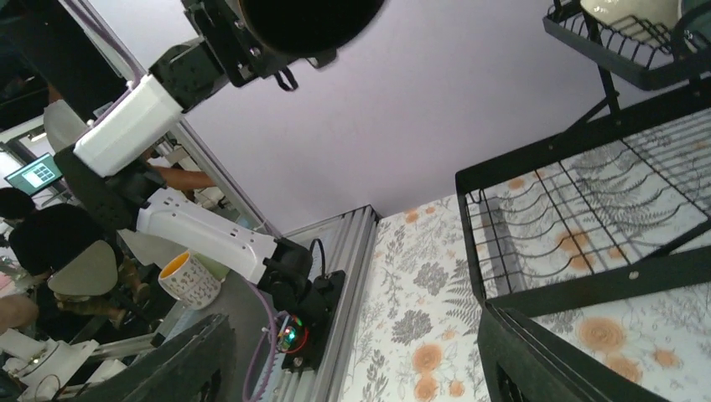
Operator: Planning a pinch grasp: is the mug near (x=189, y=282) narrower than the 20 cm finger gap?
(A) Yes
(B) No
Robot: A
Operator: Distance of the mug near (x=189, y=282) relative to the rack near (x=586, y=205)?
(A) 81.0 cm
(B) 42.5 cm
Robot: A
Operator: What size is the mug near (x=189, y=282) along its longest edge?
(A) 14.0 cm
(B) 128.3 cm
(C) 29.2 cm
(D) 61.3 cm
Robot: A
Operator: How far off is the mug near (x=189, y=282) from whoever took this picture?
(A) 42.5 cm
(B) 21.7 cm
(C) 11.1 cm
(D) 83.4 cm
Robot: D
